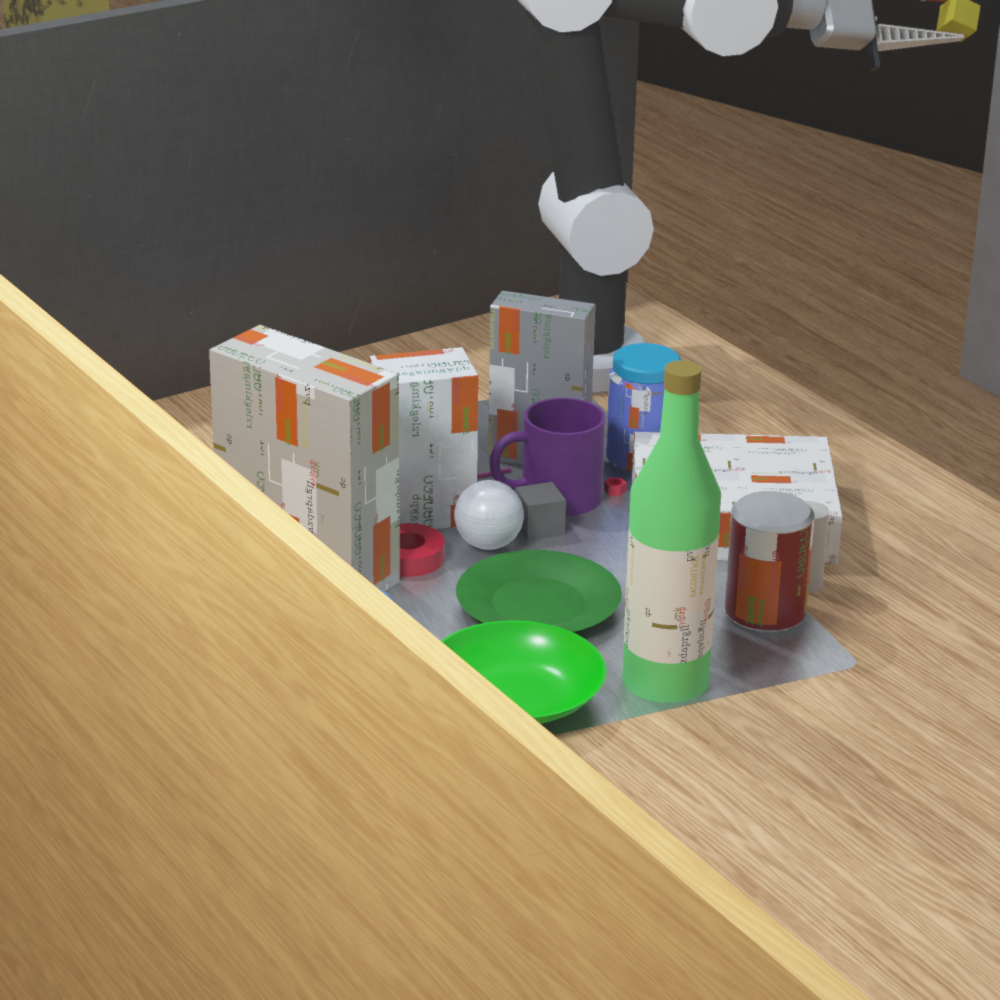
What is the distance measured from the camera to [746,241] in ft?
17.67

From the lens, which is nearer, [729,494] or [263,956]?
[263,956]

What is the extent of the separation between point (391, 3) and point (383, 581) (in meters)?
0.66

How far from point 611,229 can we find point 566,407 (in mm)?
233

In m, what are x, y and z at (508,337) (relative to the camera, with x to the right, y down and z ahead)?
(0.008, -0.160, 2.527)

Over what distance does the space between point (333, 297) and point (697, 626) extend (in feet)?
2.51

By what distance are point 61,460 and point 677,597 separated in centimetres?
54.2

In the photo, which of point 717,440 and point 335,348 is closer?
point 717,440

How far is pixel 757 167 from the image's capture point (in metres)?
5.76

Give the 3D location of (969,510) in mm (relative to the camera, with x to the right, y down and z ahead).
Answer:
(461, 10, 2524)

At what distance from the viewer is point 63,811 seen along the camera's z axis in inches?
84.24

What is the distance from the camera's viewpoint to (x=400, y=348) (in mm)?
2826

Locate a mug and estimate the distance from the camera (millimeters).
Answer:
(560,451), 2465 millimeters

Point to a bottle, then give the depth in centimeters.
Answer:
(672,554), 214.2 centimeters

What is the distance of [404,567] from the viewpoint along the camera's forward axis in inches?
93.99

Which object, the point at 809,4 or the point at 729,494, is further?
the point at 809,4

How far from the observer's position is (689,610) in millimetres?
2171

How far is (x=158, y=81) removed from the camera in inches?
100.33

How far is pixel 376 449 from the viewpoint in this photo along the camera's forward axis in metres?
2.29
